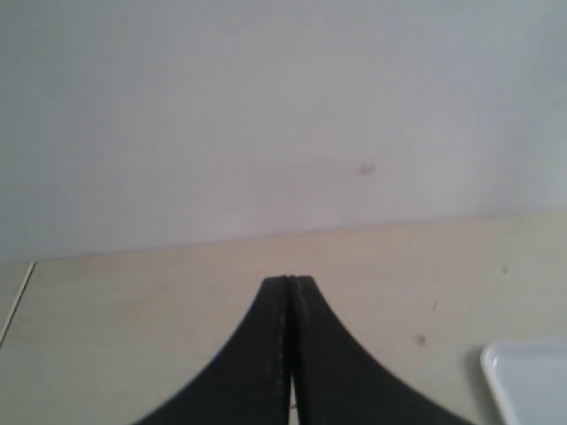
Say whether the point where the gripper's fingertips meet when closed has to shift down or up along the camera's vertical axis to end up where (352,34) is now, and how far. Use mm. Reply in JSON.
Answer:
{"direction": "up", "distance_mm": 205}

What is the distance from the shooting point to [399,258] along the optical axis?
654 millimetres

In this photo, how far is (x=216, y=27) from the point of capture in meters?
0.466

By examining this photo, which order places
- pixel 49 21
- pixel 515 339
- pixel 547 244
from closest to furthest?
1. pixel 49 21
2. pixel 515 339
3. pixel 547 244

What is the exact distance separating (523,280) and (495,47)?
32.1cm

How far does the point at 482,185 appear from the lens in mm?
644

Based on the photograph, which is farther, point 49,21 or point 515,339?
point 515,339

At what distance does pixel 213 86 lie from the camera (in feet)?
1.660

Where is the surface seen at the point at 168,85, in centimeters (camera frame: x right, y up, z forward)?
(-12.9, 12.3, 50.1)

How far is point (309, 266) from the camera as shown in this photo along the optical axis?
651 millimetres

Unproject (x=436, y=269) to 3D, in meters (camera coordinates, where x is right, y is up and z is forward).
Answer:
(0.224, -0.112, 0.635)

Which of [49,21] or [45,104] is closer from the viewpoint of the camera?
[49,21]

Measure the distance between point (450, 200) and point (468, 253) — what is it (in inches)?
3.27

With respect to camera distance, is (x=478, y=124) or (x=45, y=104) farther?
(x=478, y=124)

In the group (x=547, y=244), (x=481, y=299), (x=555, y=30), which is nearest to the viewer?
(x=555, y=30)

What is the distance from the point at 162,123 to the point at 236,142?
0.092m

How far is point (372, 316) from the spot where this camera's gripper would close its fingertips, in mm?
492

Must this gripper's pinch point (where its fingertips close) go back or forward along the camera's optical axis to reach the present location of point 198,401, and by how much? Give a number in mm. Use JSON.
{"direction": "back", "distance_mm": 55}

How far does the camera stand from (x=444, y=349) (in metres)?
0.536

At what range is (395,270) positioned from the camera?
0.637 m

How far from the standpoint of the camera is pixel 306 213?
65.4 cm

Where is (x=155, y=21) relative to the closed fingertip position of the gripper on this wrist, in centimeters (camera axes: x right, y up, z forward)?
(-13.3, 21.0, 33.8)

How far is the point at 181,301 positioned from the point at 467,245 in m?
0.433

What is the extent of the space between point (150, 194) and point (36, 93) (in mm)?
183

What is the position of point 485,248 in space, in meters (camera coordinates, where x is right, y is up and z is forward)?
(0.306, -0.084, 0.662)

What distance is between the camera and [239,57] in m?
0.488

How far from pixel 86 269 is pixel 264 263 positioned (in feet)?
0.896
